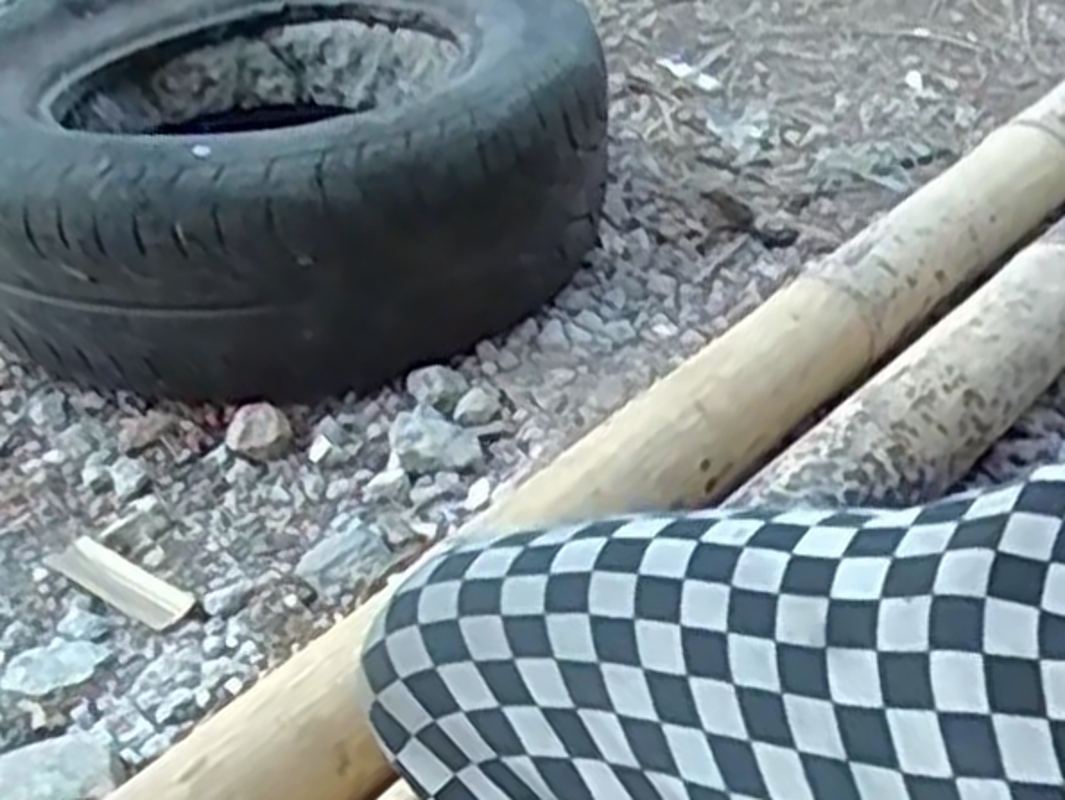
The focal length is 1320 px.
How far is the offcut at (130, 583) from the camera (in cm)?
93.3
